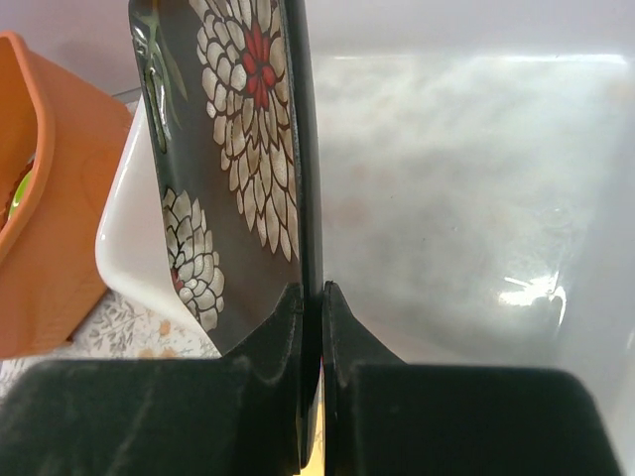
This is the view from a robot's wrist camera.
I want to know how far the surface at (591, 212) is from the camera. Round it.
=> roughly 26 cm
I want to know how far the surface at (354, 349) is from the camera. Round it.
=> roughly 8 cm
I want to know how far the surface at (141, 178) is from the camera. Round it.
=> roughly 35 cm
I want to know how far the surface at (515, 157) is from the camera. Round it.
=> roughly 29 cm
I want to know how far the surface at (276, 65) is from the camera. Round it.
=> roughly 13 cm
